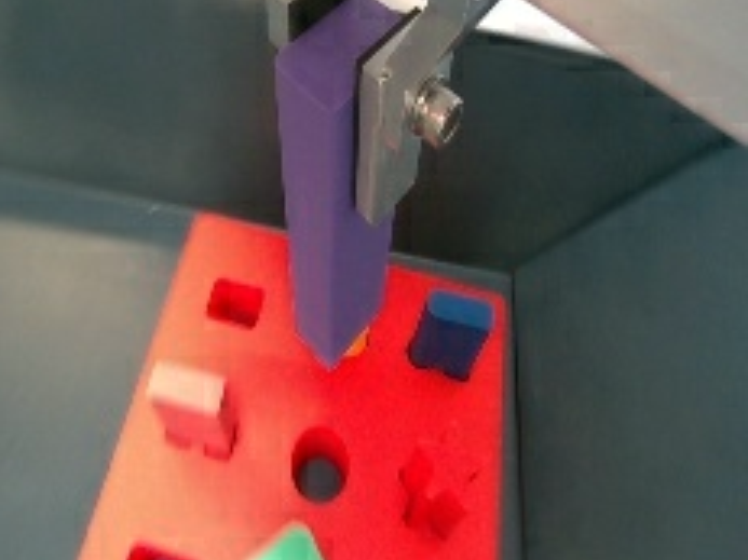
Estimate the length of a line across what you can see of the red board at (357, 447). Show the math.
Physical size ≈ 23.4 cm
Edges: (121, 441), (499, 452)
Size in pixels = √((499 - 121)² + (452 - 441)²) = 378 px
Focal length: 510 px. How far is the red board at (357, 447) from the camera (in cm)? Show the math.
Depth = focal length × physical size / size in pixels = 510 × 23.4 / 378 = 31.6 cm
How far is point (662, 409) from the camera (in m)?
0.30
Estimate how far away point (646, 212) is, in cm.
35.2
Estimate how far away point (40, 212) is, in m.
0.43
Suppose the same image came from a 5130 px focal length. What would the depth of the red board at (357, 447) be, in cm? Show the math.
Depth = focal length × physical size / size in pixels = 5130 × 23.4 / 378 = 317.6 cm
